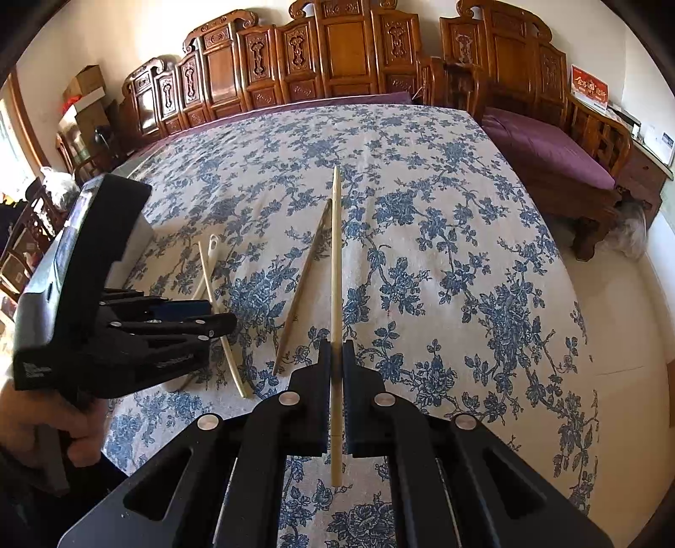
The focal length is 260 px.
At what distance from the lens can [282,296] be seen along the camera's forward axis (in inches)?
8.98

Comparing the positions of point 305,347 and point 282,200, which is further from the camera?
point 282,200

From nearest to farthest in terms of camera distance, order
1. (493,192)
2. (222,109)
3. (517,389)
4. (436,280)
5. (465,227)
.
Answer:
1. (517,389)
2. (436,280)
3. (465,227)
4. (493,192)
5. (222,109)

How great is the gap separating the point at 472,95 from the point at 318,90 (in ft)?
2.58

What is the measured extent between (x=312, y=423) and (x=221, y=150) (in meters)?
0.59

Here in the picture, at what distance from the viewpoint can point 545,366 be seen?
15.2 cm

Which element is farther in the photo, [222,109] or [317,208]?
[222,109]

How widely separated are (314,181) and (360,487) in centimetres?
34.3

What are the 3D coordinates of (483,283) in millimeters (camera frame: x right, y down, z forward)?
(133, -1, 208)

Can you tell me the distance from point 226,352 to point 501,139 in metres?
0.86

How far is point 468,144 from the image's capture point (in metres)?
0.37

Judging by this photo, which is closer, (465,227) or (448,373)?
(448,373)

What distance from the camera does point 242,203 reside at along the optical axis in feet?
1.08

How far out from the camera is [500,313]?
0.19 metres

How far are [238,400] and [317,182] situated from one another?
28.0cm

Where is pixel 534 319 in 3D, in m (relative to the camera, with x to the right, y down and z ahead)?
(0.174, 0.031, 0.178)

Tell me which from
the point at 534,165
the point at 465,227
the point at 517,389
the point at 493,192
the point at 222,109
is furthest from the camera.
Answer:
the point at 222,109

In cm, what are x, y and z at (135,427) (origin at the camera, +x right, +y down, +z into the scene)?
(-18.8, 13.4, 16.1)

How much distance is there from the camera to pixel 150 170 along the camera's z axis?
1.782ft

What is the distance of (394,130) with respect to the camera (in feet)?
1.38

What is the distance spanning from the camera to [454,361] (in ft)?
0.57

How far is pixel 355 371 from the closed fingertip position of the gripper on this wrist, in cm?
3.3

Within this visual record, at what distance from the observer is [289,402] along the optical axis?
7.6cm

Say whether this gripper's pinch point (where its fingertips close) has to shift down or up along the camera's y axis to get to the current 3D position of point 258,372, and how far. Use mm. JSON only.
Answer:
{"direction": "down", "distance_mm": 32}

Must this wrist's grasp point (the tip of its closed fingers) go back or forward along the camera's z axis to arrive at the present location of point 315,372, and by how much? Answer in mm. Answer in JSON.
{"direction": "back", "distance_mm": 33}

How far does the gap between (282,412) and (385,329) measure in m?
0.14

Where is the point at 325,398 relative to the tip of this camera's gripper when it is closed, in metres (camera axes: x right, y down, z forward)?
(-0.005, 0.002, -0.047)
